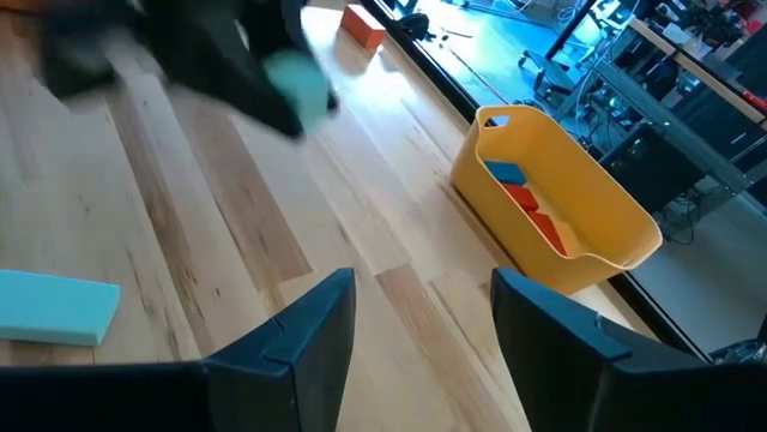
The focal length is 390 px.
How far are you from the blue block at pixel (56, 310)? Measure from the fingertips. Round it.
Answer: 19 cm.
